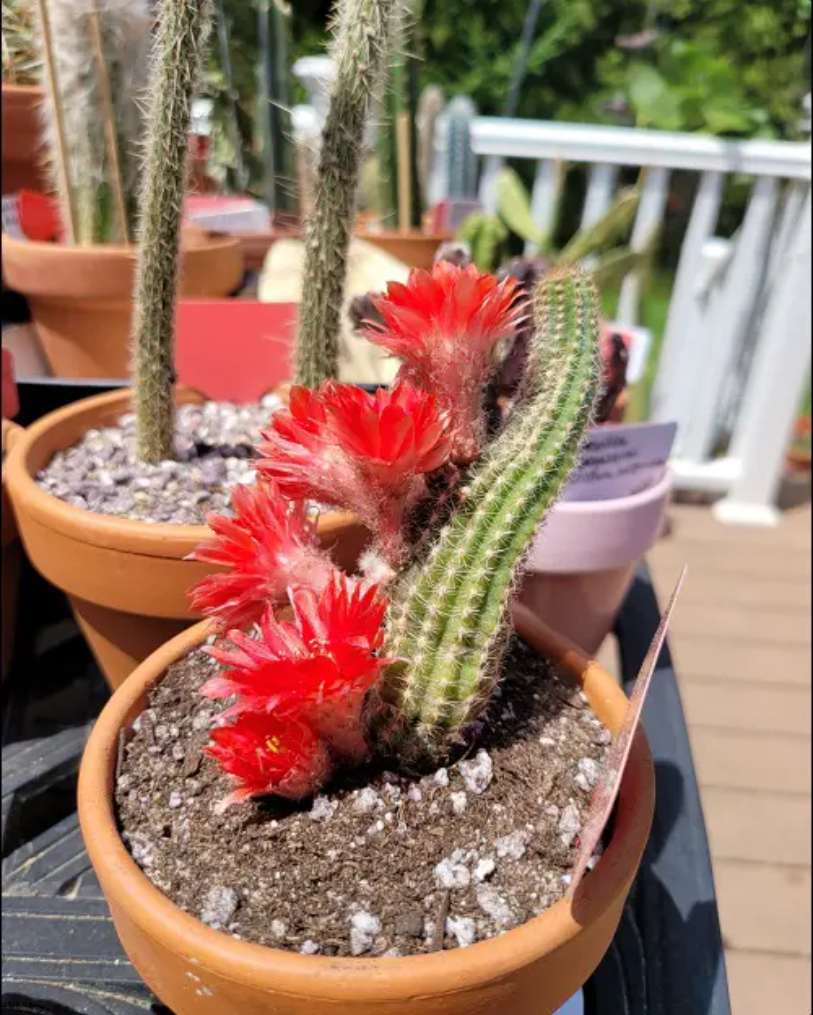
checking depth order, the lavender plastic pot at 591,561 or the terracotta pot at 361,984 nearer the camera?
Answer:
the terracotta pot
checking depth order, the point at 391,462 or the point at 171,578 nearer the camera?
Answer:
the point at 391,462
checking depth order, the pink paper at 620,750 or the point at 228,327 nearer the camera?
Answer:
the pink paper at 620,750
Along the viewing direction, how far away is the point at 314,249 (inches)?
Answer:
15.0 in
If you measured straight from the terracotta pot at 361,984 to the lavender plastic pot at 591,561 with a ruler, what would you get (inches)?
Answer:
8.2 in
